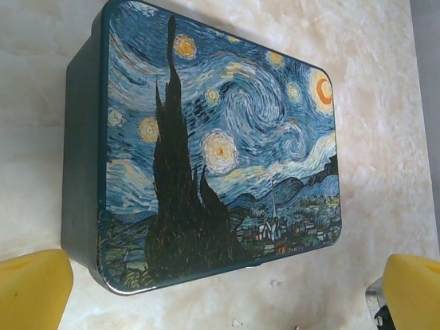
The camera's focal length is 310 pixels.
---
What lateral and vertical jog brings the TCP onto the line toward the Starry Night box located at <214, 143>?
0.007 m to the left / 0.006 m up
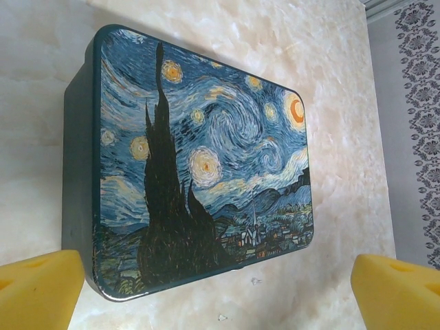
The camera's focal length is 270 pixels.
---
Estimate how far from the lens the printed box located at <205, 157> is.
0.155 m
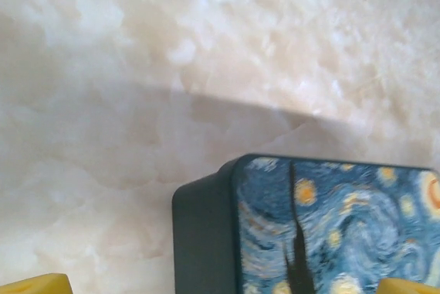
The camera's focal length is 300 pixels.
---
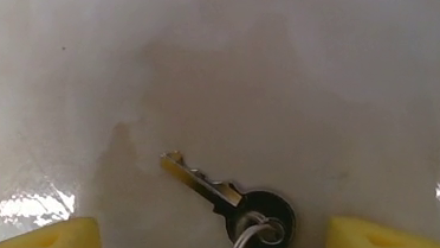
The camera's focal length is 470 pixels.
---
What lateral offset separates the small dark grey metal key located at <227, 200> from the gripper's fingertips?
0.003 m to the right
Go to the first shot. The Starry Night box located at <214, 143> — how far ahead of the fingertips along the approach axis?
0.077 m
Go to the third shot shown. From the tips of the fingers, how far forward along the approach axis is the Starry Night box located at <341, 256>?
0.045 m
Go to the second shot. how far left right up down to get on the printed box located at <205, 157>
0.007 m to the left / 0.009 m up
